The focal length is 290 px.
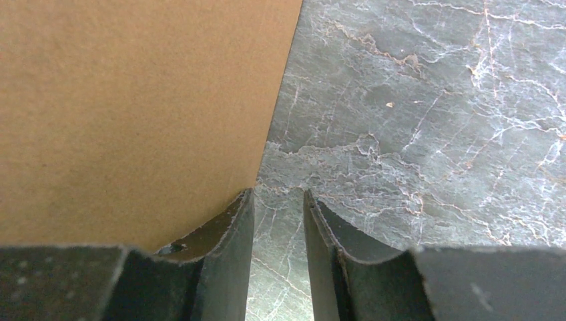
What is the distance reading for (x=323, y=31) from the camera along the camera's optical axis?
0.150 meters

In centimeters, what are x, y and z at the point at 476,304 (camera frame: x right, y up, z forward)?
(2.0, -1.5, 3.0)

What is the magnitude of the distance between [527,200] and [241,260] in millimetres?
125

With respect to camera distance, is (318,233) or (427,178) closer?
(318,233)

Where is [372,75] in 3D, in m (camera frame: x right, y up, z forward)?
(0.045, 0.043, 0.143)

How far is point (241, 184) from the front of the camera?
149mm

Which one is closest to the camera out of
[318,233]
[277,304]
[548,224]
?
[318,233]

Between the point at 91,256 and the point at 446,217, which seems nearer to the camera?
the point at 91,256

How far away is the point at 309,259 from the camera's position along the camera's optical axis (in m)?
0.119

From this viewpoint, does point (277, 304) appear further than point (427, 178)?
Yes

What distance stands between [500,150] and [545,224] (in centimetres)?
3.6

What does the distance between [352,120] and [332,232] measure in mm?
75

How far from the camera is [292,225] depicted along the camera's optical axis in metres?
0.157

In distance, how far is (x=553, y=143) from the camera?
12.1 centimetres

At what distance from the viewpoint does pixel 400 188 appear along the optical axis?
14.0 cm

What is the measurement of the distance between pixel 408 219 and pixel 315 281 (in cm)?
6.5

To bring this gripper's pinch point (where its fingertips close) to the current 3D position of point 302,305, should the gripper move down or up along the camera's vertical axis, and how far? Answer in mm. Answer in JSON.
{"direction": "down", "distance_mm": 61}

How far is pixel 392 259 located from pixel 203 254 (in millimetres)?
44

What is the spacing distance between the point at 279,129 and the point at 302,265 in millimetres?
75

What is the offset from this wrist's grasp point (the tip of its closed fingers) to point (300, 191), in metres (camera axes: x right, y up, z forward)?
(0.011, 0.001, 0.006)

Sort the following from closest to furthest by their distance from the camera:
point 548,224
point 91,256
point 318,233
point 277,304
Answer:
point 91,256 → point 318,233 → point 548,224 → point 277,304

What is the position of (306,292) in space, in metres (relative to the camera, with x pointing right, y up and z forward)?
(0.013, -0.071, 0.156)

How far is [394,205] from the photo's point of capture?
141 millimetres

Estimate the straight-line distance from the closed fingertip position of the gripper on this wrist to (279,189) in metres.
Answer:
0.010

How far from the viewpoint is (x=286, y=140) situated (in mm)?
157

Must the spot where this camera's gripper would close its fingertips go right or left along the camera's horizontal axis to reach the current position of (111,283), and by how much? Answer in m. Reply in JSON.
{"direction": "left", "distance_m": 0.017}

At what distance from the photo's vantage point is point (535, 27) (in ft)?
0.402
